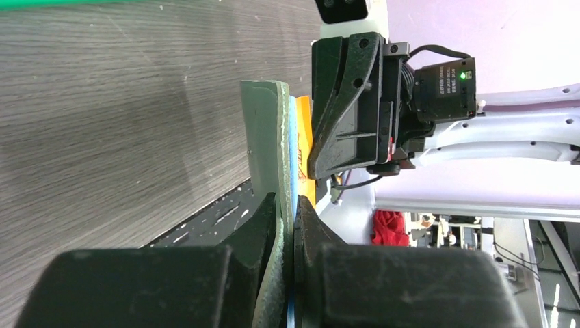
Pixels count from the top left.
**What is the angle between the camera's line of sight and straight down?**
61 degrees

